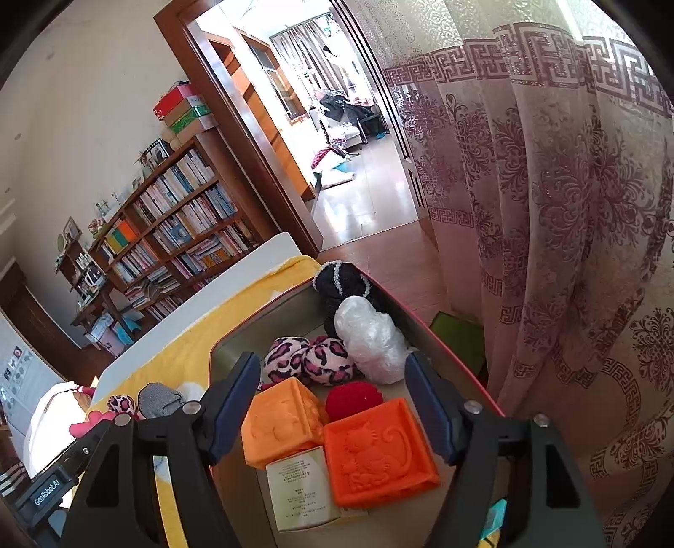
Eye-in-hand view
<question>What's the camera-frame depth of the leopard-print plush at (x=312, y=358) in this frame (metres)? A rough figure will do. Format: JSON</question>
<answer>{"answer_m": 0.20}</answer>
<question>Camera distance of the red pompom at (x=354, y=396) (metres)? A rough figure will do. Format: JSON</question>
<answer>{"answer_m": 0.17}</answer>
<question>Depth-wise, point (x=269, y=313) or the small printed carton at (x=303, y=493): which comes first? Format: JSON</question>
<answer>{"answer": "small printed carton at (x=303, y=493)"}</answer>
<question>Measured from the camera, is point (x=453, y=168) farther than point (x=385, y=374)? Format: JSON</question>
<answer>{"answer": true}</answer>
